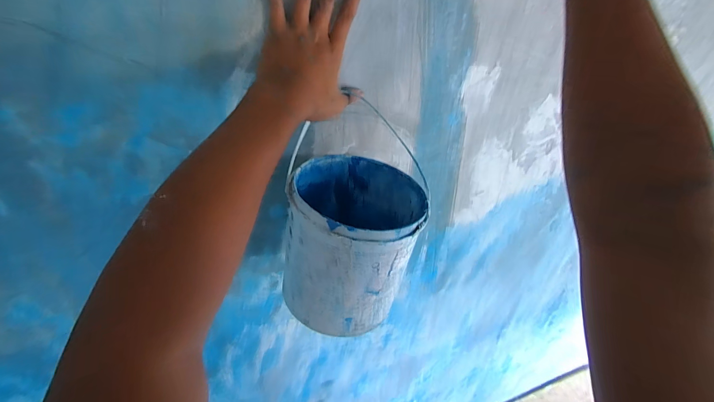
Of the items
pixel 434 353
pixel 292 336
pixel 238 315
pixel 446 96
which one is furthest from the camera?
pixel 434 353

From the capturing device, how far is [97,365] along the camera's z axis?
177 mm

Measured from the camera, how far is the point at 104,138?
33.6cm

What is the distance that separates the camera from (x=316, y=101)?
33.5 centimetres

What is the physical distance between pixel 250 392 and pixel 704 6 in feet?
3.88

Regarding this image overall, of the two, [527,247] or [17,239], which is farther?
[527,247]

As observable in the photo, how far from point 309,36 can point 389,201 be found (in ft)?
0.84

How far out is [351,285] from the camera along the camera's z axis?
366 mm

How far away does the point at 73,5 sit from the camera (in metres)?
0.27

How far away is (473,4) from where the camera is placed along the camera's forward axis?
40.8 centimetres

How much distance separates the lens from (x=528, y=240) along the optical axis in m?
0.78

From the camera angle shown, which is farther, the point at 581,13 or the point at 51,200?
the point at 51,200

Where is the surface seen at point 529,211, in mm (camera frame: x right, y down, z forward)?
(406, 24, 724)

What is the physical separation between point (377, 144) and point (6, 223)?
0.46 metres

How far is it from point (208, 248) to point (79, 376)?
96mm

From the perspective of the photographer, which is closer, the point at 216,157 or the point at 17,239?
the point at 216,157

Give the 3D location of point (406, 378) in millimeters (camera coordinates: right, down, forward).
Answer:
(162, 583, 1012)

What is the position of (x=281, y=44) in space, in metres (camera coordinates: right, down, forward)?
(-0.079, -0.163, 0.321)

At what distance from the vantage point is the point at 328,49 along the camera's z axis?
34.2 cm

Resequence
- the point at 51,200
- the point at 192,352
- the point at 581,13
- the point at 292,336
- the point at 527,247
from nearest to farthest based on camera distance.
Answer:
1. the point at 192,352
2. the point at 581,13
3. the point at 51,200
4. the point at 292,336
5. the point at 527,247

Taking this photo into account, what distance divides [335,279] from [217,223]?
16.8cm

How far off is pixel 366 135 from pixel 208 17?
23.9 centimetres

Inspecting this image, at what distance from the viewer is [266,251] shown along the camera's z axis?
1.685ft
